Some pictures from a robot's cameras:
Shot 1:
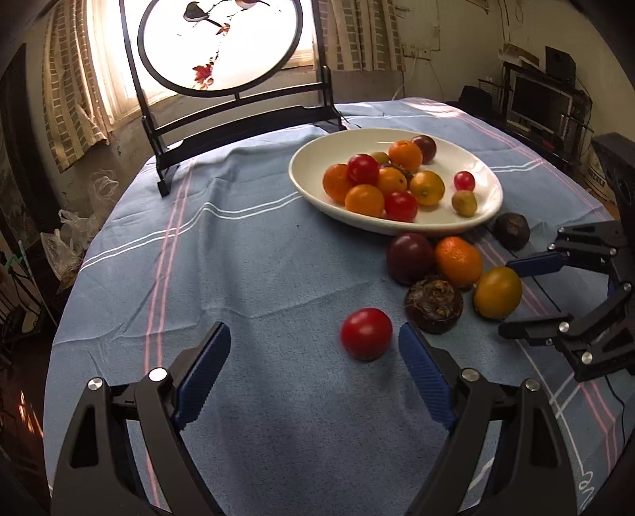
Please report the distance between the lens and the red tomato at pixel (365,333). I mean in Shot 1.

13.1 centimetres

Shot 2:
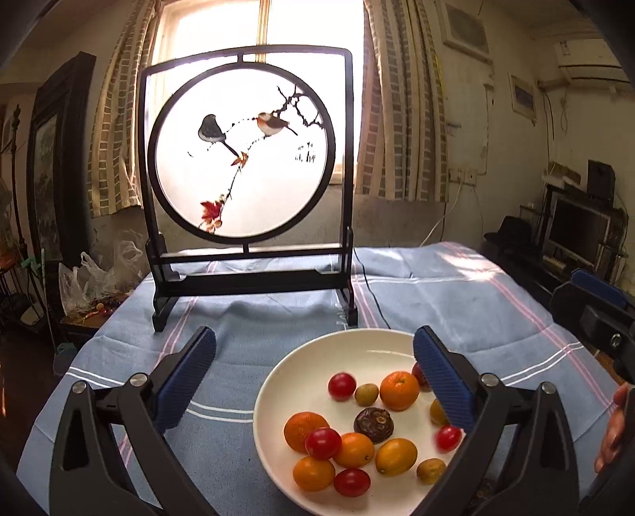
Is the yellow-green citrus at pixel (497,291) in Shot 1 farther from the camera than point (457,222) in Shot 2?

no

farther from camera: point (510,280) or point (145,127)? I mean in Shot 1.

point (145,127)

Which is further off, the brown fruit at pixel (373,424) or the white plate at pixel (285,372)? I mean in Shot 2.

the white plate

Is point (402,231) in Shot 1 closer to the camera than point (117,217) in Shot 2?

yes

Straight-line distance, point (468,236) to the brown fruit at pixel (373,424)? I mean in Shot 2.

125.3 centimetres

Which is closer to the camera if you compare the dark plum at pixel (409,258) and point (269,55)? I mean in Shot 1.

the dark plum at pixel (409,258)

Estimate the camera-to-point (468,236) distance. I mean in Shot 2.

112.9 centimetres

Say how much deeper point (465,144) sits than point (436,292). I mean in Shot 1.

23.1 centimetres

